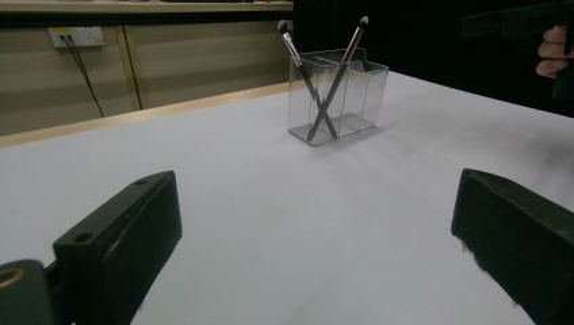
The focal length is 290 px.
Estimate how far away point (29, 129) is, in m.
1.160
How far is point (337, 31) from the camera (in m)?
1.458
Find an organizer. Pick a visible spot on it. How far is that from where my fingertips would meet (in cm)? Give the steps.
Where the fingertips would meet: pixel (312, 182), depth ~ 11.4 cm
Organizer: pixel (345, 84), depth ~ 34.8 cm
Ahead = object depth - fingertip depth = 34.8 - 11.4 = 23.4 cm
Right of the fingertips ~ 6.0 cm
Down from the fingertips ~ -10.0 cm
Total distance = sqrt(ahead**2 + right**2 + down**2) = sqrt(23.4**2 + 6.0**2 + (-10.0)**2) = 26.1 cm
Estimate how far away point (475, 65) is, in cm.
96.4
